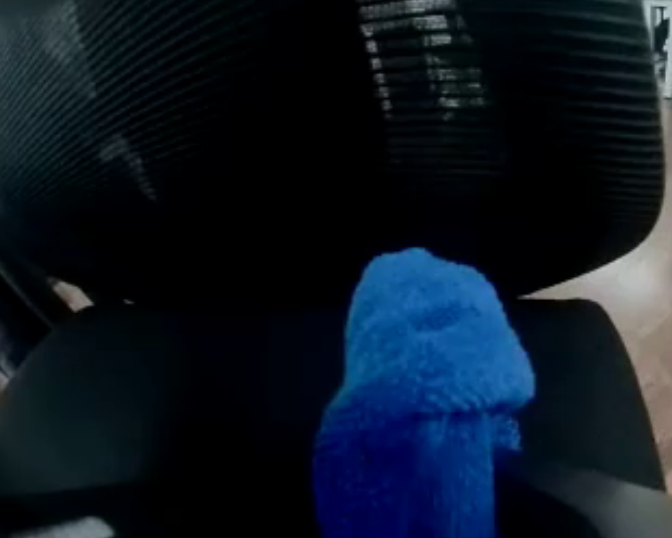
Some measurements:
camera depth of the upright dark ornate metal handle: not in this picture
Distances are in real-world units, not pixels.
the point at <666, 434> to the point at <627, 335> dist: 0.263 m
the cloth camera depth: 0.071 m
